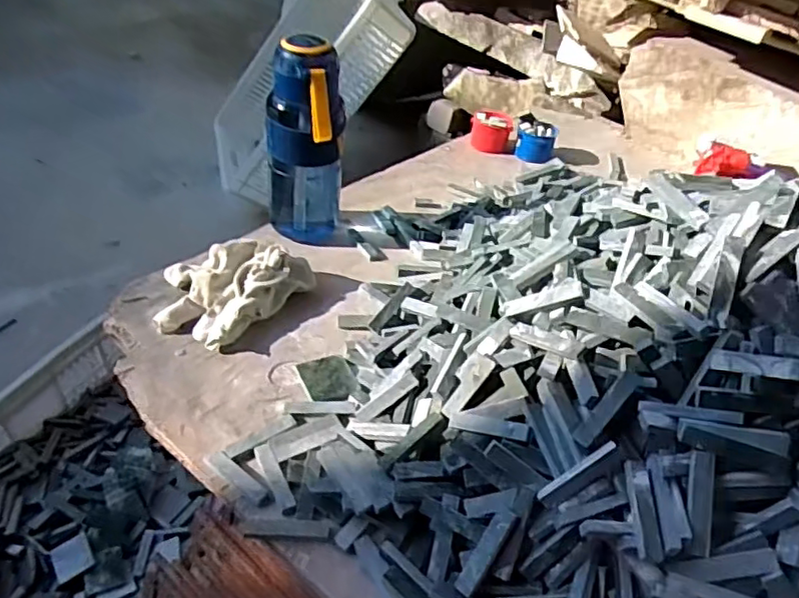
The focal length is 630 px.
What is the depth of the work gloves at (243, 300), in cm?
61.2
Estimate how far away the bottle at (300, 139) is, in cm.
66.7
